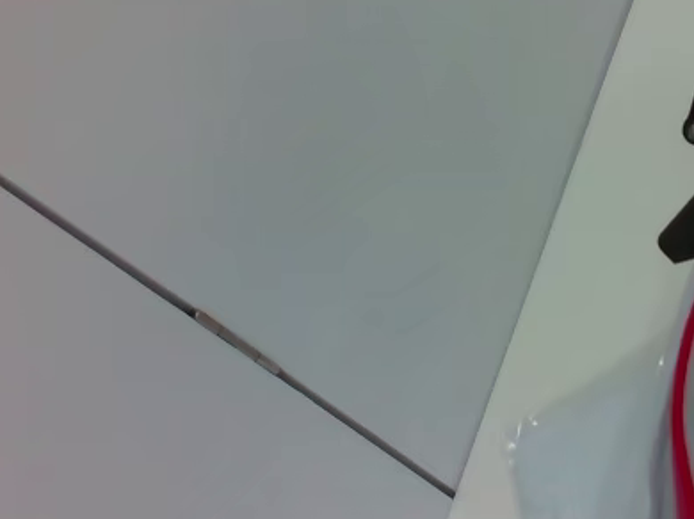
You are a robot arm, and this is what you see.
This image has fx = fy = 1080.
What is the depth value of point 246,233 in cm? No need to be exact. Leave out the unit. 42
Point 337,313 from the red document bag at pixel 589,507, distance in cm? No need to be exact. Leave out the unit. 13
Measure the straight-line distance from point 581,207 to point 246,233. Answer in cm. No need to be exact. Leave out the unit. 20
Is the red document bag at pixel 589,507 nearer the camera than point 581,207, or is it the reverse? red document bag at pixel 589,507
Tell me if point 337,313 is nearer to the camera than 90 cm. yep
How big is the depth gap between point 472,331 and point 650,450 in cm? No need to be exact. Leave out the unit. 7
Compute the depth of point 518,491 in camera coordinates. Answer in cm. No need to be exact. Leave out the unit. 47
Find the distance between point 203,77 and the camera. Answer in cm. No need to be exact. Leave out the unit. 41
